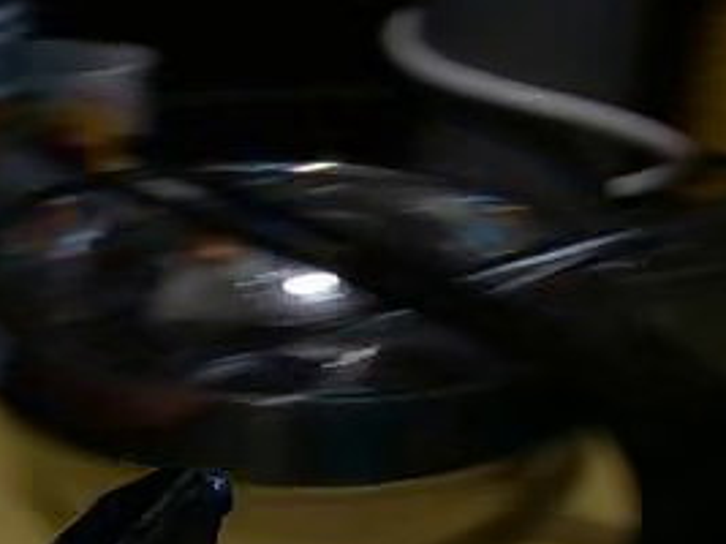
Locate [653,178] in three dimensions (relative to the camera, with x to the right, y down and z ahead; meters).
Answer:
(0.147, -0.048, 0.551)

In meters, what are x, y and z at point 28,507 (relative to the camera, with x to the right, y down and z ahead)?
(-0.090, 0.064, 0.307)

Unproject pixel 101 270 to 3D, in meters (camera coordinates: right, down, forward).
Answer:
(-0.070, 0.000, 0.313)

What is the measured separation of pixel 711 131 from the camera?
0.611 m

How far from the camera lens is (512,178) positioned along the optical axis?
1.723 ft

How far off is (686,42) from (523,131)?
15.0 cm

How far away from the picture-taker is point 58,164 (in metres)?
0.465

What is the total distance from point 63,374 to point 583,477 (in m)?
0.144

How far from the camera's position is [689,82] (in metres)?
0.609

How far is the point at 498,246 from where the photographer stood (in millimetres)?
329

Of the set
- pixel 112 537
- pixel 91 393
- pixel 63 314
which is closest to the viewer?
pixel 112 537

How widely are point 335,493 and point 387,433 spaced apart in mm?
18

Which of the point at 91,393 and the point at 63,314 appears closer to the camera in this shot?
the point at 91,393

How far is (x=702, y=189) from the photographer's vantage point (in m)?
0.612

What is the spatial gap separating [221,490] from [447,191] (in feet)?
0.835

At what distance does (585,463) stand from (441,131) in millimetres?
257

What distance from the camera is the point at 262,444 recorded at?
0.746 ft

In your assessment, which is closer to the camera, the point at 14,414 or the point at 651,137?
the point at 14,414

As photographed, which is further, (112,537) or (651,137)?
(651,137)

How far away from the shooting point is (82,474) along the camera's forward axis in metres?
0.246

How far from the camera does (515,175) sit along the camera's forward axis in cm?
52.4

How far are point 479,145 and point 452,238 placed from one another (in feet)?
0.646

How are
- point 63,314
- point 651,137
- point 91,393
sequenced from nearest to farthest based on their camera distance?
point 91,393, point 63,314, point 651,137
